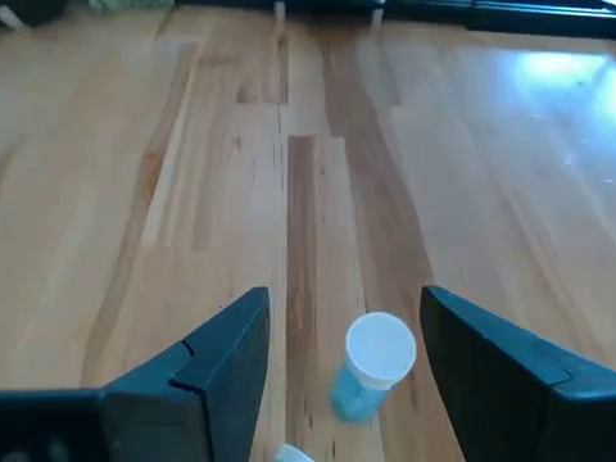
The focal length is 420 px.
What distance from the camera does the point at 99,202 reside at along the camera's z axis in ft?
0.87

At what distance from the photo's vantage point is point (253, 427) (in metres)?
0.09

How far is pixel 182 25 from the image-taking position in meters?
0.42

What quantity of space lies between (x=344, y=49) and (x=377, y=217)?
223 millimetres

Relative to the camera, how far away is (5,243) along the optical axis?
0.787 ft

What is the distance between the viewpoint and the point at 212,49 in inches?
15.53

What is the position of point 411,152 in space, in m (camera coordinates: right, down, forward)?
(0.080, -0.061, 0.321)

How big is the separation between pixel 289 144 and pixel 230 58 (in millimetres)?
133

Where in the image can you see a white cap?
(371,366)

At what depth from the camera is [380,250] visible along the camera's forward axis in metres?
0.26

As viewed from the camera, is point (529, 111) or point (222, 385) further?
point (529, 111)

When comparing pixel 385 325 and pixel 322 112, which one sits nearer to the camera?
pixel 385 325

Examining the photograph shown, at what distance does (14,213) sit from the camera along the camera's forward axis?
254mm

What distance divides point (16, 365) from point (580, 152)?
0.41 metres

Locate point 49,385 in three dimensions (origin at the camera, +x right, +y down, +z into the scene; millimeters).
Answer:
(-120, 72, 192)

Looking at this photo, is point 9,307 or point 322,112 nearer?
point 9,307

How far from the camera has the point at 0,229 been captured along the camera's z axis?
0.25 m

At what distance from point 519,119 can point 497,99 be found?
3.2 cm
